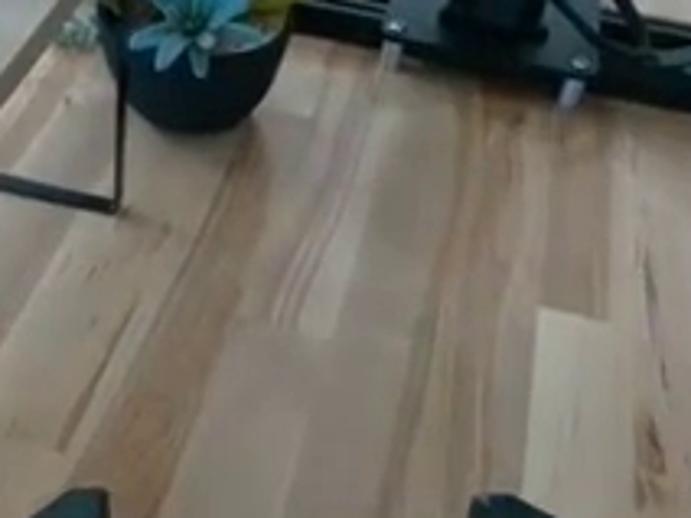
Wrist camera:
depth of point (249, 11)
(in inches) roughly 21.3 inches
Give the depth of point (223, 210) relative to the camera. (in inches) roughly 21.1 inches
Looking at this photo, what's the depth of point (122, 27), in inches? roughly 20.0 inches
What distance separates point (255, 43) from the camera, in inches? roughly 21.1 inches
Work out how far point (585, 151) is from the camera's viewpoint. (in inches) roughly 24.6 inches
